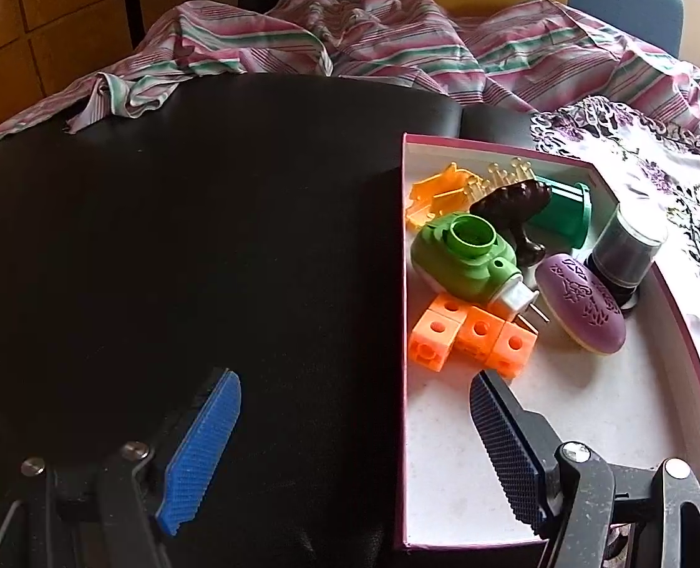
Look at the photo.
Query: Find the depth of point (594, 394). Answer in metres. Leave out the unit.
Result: 0.182
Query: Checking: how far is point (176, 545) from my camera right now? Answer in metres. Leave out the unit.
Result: 0.138
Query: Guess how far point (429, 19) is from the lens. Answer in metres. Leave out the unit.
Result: 0.585
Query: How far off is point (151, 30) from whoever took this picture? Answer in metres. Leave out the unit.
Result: 0.577
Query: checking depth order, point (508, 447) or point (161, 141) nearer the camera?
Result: point (508, 447)
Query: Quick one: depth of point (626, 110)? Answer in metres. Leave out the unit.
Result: 0.451
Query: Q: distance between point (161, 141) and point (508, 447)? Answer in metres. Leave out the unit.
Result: 0.436
